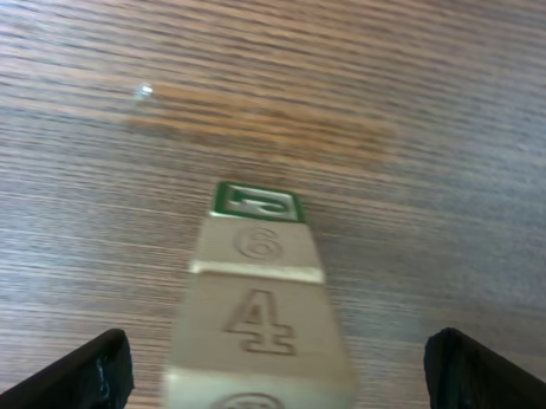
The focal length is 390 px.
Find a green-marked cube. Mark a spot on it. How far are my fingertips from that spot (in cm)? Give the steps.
Where the fingertips would meet: at (282, 349), depth ≈ 9.5 cm
Green-marked cube: at (249, 201), depth ≈ 12.9 cm
Ahead = object depth - fingertip depth = 12.9 - 9.5 = 3.4 cm
Right of the fingertips ≈ -1.1 cm
Down from the fingertips ≈ -3.8 cm
Total distance = sqrt(ahead^2 + right^2 + down^2) = sqrt(3.4^2 + (-1.1)^2 + (-3.8)^2) = 5.2 cm
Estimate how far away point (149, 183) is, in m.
0.138
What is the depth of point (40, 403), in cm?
6.2
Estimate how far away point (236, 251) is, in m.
0.096
